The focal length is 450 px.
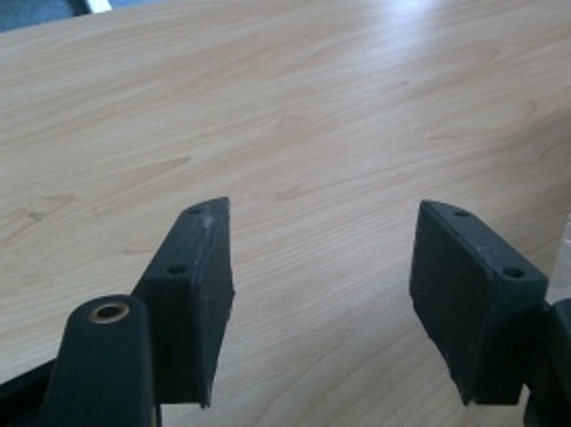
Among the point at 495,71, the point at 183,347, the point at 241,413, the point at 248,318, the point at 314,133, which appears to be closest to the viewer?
the point at 183,347

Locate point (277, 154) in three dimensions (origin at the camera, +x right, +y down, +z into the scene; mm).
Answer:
(-5, -38, 291)

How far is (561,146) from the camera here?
308 millimetres

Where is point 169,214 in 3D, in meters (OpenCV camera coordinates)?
(-0.066, 0.001, 0.257)

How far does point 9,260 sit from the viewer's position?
0.234m

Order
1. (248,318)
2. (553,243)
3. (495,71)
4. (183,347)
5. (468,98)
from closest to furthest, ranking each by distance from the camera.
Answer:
(183,347), (248,318), (553,243), (468,98), (495,71)

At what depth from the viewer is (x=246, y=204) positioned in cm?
26.5

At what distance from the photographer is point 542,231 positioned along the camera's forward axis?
263 mm

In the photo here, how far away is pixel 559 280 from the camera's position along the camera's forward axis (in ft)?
0.433

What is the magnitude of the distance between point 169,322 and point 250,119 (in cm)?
24.7

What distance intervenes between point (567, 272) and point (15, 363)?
224mm

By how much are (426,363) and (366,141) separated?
149mm

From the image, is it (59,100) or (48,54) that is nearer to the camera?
(59,100)

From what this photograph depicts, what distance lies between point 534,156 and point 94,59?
32.5 centimetres

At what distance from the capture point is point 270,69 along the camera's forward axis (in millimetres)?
346

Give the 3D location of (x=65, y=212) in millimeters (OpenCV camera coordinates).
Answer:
(-125, -1, 255)

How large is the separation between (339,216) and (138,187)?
12.1 cm

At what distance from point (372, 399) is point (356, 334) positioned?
0.031 m

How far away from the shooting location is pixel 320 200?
10.61 inches

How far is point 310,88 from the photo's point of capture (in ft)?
1.095

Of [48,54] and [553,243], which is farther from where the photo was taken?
[48,54]

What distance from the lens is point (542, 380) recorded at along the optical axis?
0.236 feet

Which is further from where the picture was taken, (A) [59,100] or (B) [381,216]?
(A) [59,100]
